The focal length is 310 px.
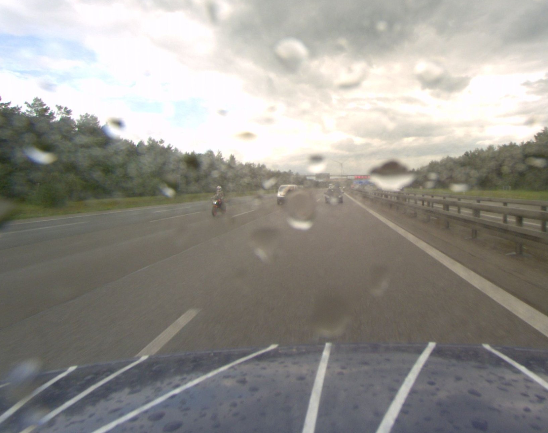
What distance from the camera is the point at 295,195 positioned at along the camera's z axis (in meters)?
28.1

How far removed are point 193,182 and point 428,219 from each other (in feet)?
196

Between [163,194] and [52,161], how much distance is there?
609 inches

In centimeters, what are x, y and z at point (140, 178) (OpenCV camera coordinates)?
(-2066, -648, 5397)

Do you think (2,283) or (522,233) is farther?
(522,233)

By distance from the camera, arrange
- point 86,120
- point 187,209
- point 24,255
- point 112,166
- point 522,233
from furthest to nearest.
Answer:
1. point 86,120
2. point 112,166
3. point 187,209
4. point 24,255
5. point 522,233

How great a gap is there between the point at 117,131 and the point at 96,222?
47184mm

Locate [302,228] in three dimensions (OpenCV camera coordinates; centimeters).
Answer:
(127, 45, 1219)

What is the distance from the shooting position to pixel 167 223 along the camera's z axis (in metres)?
16.6

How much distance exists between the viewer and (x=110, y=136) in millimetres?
66662

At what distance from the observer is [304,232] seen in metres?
11.0

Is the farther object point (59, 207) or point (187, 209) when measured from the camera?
point (59, 207)

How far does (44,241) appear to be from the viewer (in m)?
12.7

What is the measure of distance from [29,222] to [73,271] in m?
16.5

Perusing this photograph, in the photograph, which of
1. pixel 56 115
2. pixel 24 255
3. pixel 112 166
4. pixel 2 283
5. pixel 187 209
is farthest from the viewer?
pixel 56 115

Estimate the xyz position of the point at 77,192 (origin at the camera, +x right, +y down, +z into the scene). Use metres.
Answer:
(-23.41, -3.20, 42.83)

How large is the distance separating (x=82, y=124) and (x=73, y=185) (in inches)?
810

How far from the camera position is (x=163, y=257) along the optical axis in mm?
8462

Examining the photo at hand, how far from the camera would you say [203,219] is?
58.1 feet

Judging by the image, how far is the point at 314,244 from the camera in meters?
8.84

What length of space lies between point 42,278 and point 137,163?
5364 centimetres

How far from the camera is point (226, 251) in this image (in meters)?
8.69
